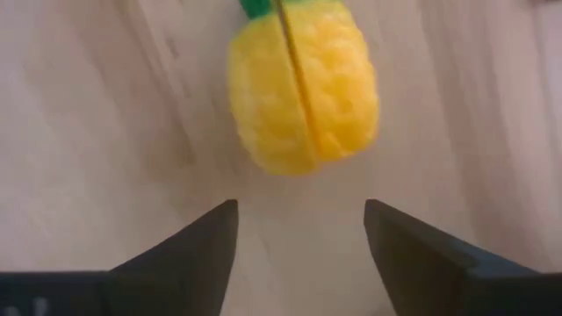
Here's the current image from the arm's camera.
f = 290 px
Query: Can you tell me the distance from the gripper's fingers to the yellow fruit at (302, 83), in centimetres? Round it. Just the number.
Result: 5
